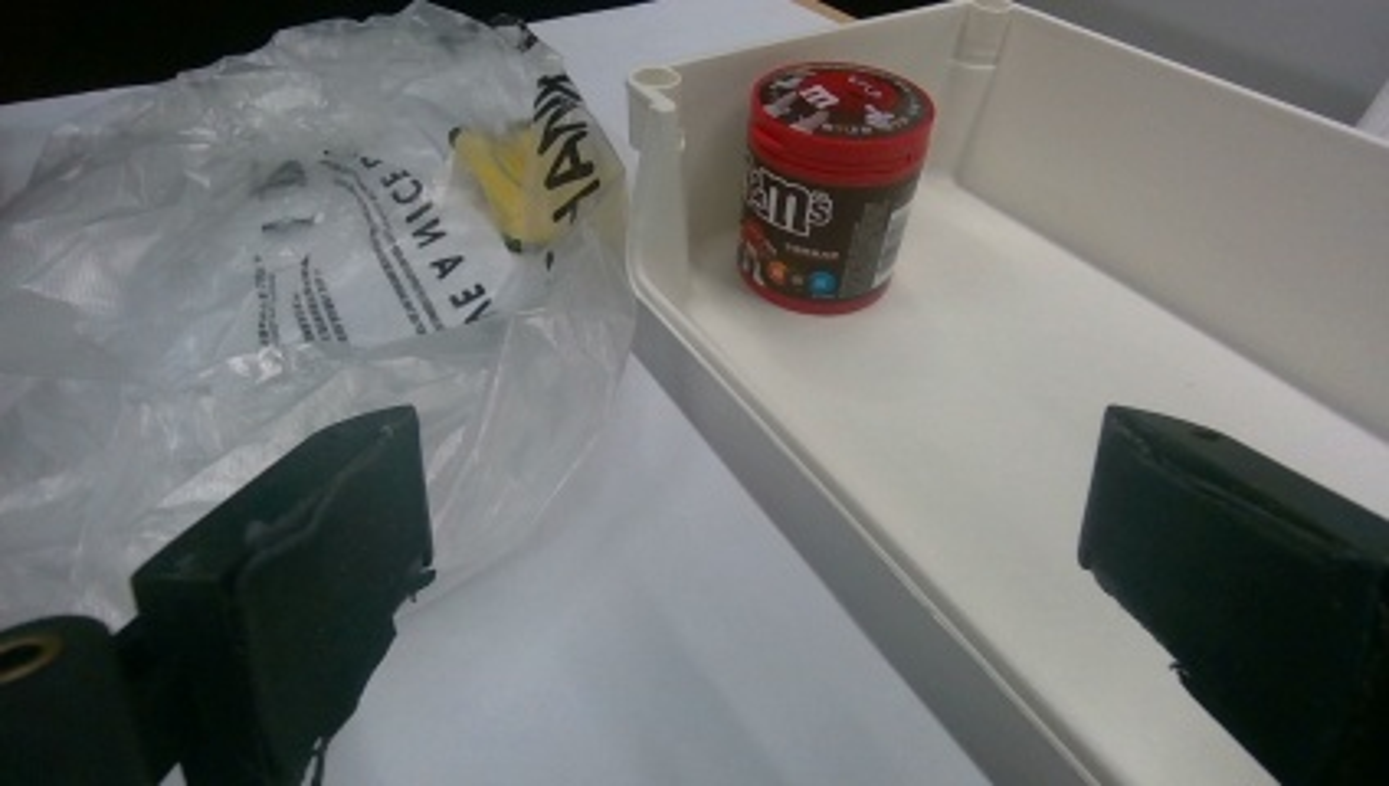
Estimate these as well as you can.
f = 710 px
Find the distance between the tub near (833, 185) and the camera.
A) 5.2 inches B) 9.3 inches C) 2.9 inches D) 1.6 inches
B
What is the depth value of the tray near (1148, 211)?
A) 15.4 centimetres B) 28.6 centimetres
B
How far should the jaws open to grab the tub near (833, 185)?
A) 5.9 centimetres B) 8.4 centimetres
A
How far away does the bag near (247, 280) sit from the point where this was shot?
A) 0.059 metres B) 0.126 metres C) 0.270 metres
C
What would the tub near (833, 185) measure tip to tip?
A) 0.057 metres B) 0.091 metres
B
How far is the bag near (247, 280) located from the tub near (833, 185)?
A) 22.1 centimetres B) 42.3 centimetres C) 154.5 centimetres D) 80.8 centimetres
A
